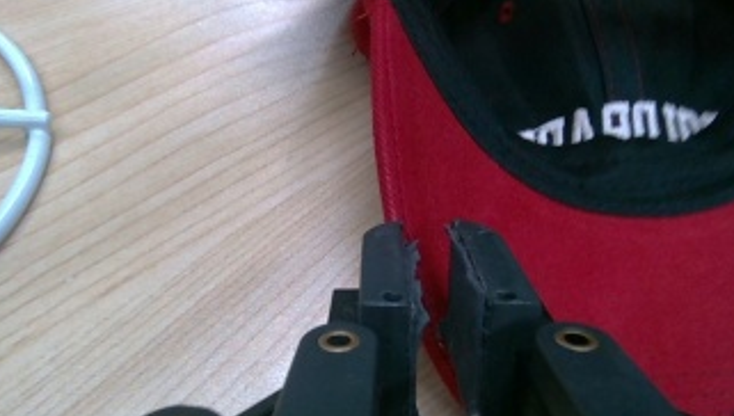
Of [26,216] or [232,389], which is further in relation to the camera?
[26,216]

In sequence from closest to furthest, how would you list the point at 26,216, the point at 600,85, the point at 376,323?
the point at 376,323
the point at 26,216
the point at 600,85

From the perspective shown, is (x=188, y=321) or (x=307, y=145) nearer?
(x=188, y=321)

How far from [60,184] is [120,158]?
0.018 meters

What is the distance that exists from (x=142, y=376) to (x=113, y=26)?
12.9cm

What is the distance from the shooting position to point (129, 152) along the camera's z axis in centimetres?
15.4

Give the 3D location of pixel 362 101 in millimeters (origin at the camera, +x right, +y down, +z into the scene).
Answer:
(-1, -36, 173)

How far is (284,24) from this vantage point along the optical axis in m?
0.190

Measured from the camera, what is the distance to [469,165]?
0.137 m

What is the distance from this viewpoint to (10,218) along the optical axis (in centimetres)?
13.6

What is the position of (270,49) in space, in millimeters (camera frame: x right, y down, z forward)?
(-34, -57, 182)

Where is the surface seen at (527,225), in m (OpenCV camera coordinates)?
(0.044, 0.005, 0.136)

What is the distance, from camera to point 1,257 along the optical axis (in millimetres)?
133

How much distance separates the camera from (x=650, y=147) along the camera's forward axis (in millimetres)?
167

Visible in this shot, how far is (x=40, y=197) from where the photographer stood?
144mm

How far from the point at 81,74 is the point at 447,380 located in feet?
0.502

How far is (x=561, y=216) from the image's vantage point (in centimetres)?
14.0

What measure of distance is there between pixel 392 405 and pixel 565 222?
86mm

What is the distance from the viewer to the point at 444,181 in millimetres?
128

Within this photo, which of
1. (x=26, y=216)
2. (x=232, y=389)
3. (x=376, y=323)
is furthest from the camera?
(x=26, y=216)

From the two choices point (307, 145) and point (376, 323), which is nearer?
point (376, 323)

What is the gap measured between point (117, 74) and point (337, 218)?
3.63 inches

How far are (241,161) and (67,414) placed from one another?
8.2 centimetres
